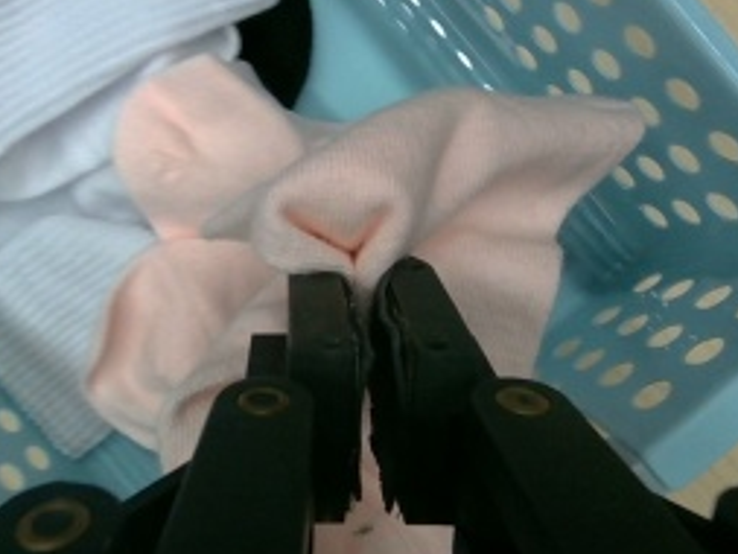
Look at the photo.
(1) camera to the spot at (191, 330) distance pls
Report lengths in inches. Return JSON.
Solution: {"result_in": 7.0}
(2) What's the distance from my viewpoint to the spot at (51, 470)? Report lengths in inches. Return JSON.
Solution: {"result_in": 7.5}
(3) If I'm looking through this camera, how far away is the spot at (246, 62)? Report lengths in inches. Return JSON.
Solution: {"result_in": 7.6}
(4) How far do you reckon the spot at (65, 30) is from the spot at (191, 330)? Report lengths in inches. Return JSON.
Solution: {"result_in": 3.6}
